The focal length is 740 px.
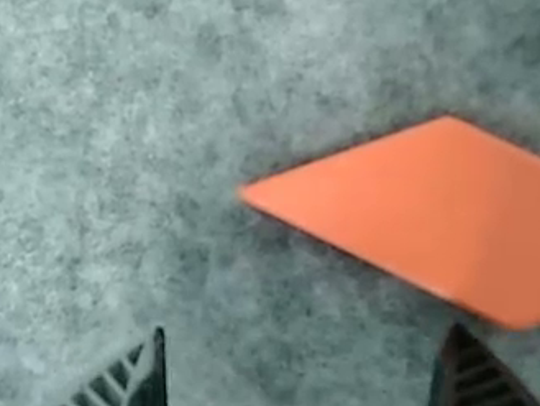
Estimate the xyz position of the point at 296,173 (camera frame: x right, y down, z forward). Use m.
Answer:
(0.004, -0.005, 0.119)

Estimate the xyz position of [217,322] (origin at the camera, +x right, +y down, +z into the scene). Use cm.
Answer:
(-0.9, 2.1, 12.7)

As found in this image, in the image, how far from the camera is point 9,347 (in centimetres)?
13.0

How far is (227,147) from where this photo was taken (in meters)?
0.12

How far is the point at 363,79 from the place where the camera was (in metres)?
0.12

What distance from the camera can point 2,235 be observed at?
0.424 feet

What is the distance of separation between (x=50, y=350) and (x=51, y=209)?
0.03 meters

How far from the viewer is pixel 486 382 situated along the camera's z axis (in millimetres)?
109

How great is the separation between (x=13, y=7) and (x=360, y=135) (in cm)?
6.2

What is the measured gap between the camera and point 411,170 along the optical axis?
0.12 m

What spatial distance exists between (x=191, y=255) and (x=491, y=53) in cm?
5.8

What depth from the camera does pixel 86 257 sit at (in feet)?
0.42

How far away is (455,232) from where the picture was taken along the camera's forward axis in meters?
0.12

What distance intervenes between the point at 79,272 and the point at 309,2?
60mm

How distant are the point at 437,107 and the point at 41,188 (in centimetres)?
6.8

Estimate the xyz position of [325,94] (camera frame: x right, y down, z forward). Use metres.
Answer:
(0.009, -0.018, 0.123)

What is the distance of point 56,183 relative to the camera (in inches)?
5.04
